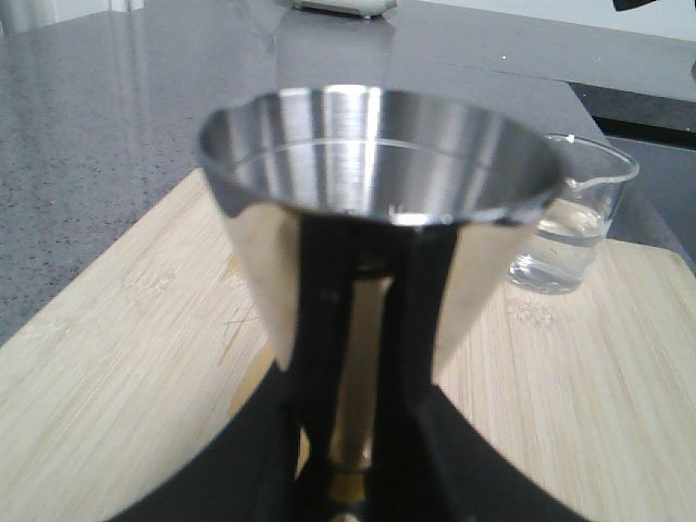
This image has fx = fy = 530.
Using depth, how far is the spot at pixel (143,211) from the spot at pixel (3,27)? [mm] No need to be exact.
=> 430 mm
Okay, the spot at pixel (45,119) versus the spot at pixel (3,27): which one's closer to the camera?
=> the spot at pixel (45,119)
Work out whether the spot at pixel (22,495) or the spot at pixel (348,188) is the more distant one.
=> the spot at pixel (22,495)
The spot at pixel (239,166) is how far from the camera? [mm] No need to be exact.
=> 79 mm
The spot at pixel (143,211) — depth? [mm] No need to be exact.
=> 302 mm
